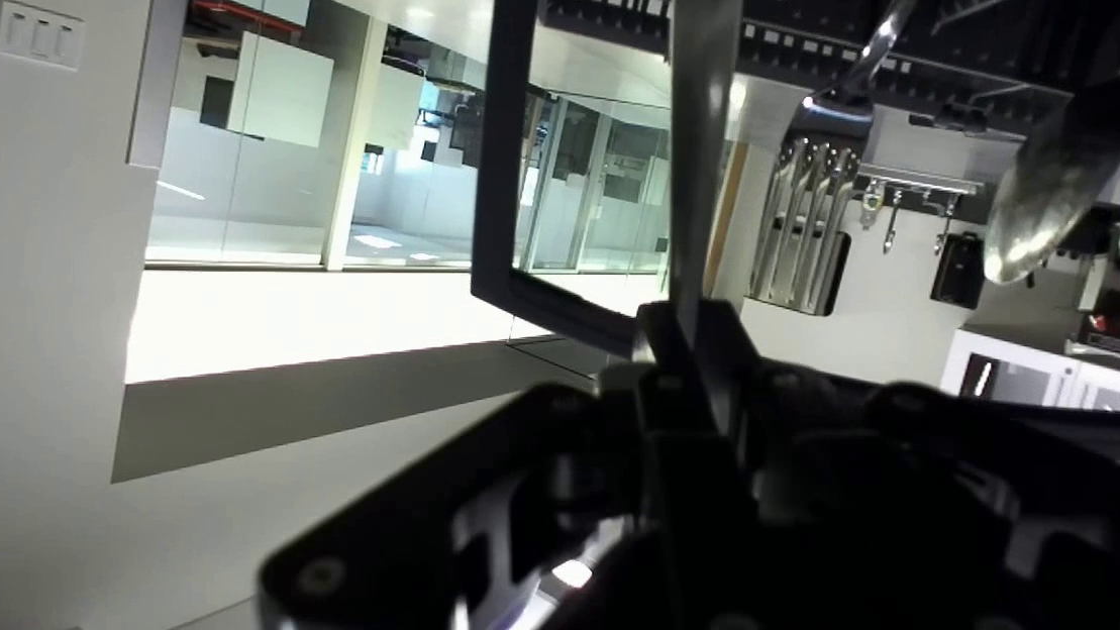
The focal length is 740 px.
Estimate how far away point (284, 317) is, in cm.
412.3
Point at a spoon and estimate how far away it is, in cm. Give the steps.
Location: (1055, 180)
Opposite edges: (1021, 146), (1096, 199)
Size in pixels = √((1096 − 1021)² + (199 − 146)²) = 92 px
Physical size ≈ 2.4 cm
Depth = focal length × physical size / size in pixels = 740 × 2.4 / 92 = 19.3 cm
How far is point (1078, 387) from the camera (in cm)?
252.5
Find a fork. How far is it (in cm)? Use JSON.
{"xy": [838, 116], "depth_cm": 21.5}
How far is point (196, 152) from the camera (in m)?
4.450
